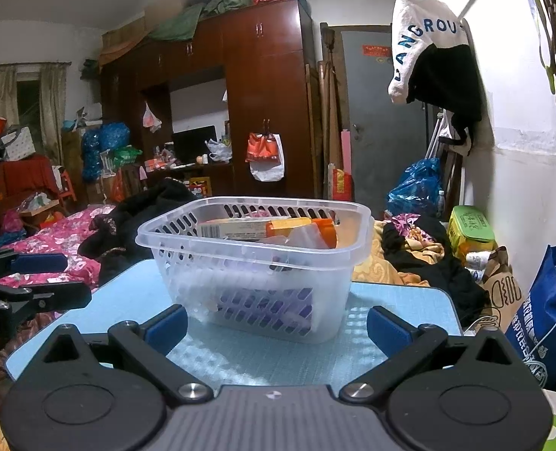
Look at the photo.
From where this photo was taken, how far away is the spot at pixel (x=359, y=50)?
7.3 ft
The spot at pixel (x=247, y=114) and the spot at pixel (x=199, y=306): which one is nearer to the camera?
the spot at pixel (x=199, y=306)
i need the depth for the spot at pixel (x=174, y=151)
10.1 ft
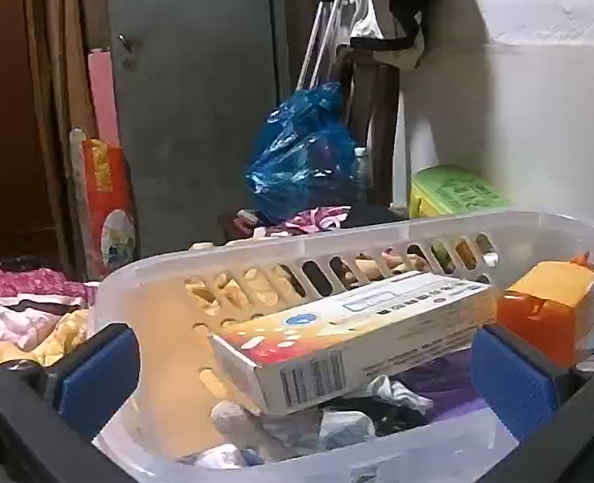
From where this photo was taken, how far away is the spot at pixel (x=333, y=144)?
5.3 ft
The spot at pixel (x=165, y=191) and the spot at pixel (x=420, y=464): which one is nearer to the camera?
the spot at pixel (x=420, y=464)
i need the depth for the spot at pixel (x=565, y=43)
3.3 ft
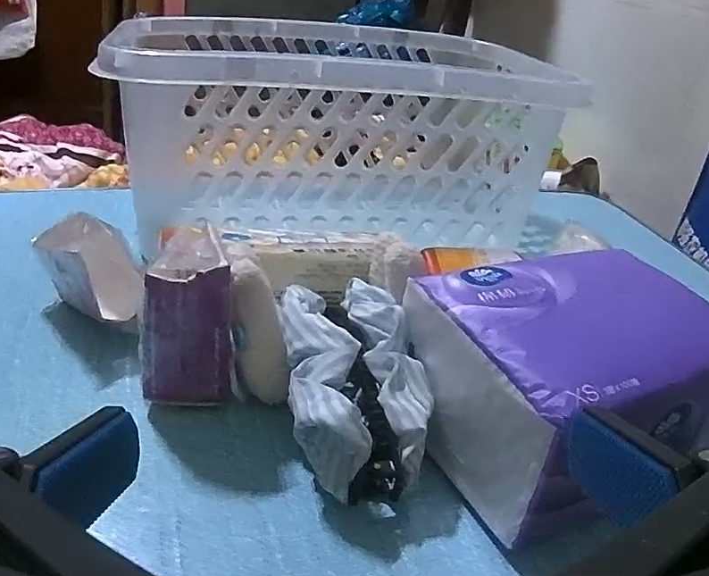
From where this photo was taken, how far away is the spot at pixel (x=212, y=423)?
0.9 ft
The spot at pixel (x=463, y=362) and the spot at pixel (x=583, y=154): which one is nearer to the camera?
the spot at pixel (x=463, y=362)
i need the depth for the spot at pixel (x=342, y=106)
1.1 ft
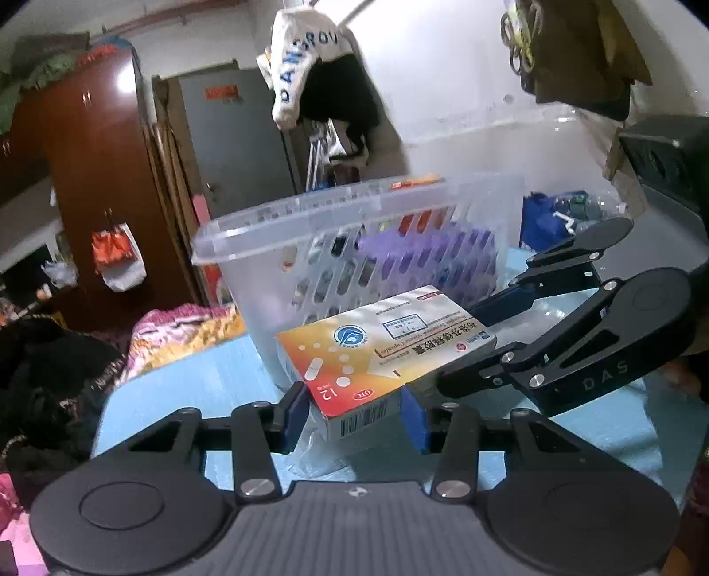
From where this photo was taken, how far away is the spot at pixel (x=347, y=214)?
0.6 ft
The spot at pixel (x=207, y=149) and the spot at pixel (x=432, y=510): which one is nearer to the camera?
the spot at pixel (x=432, y=510)
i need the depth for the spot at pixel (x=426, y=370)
0.6 ft
